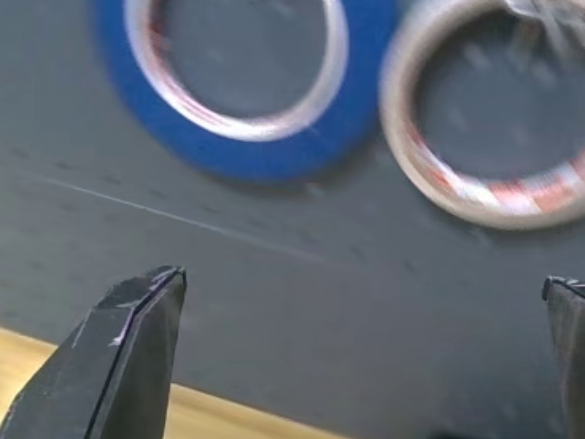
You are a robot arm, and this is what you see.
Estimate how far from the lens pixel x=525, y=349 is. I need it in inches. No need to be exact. Around 12 in
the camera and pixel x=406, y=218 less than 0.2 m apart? No
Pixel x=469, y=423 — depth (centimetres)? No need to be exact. Around 33 cm
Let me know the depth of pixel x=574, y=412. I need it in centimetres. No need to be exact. Around 11 cm
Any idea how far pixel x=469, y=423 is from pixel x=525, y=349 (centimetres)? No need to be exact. Around 6 cm
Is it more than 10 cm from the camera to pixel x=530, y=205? Yes
